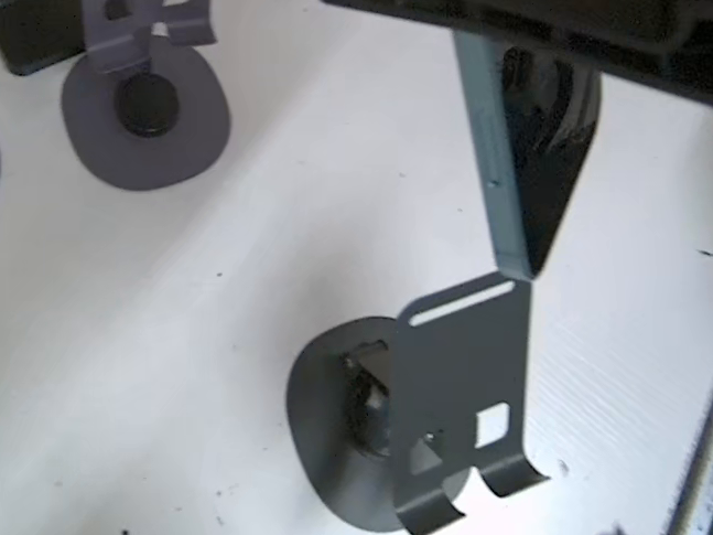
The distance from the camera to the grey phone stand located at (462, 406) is 281 millimetres.
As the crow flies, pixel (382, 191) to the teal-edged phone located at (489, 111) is 230 millimetres.
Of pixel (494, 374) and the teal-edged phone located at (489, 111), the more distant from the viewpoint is pixel (494, 374).
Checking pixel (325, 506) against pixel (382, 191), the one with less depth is pixel (325, 506).
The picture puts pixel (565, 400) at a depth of 377 millimetres.
